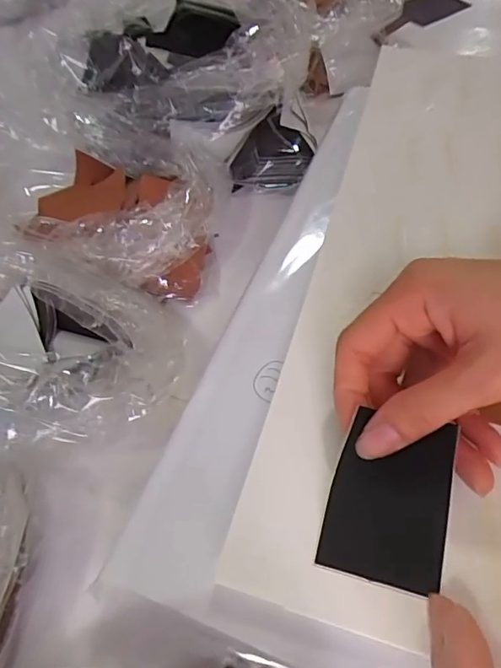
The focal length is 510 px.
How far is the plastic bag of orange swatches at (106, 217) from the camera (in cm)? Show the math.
Edges: (37, 203), (209, 246)
Real span ~ 12.6 cm
Span in pixels = sqrt((209 - 37)**2 + (246 - 203)**2) = 177 px
Distance from the camera = focal length * real span / span in pixels = 510 * 12.6 / 177 = 36.3 cm
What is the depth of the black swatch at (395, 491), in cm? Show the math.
Edges: (452, 423), (421, 596)
Real span ~ 7.2 cm
Span in pixels = sqrt((452 - 421)**2 + (596 - 423)**2) = 176 px
Distance from the camera = focal length * real span / span in pixels = 510 * 7.2 / 176 = 20.9 cm
